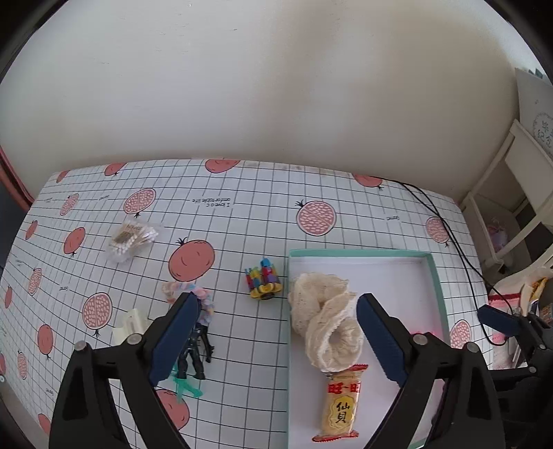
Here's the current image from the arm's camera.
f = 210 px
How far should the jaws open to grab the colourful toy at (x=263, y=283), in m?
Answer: 0.036 meters.
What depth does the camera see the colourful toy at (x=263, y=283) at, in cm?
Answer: 23.7 centimeters.
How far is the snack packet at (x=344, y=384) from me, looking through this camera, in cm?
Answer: 18.1 centimeters.
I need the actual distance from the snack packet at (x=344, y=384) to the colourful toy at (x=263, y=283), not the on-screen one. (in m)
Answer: 0.149 meters.
